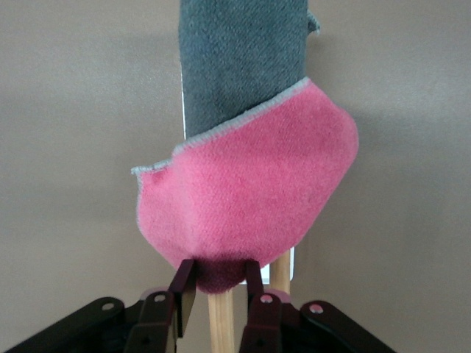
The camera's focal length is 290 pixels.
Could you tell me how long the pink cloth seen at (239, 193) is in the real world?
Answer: At its longest, the pink cloth seen at (239, 193) measures roughly 145 mm.
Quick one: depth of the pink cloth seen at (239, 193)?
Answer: The camera sees the pink cloth seen at (239, 193) at a depth of 153 mm.
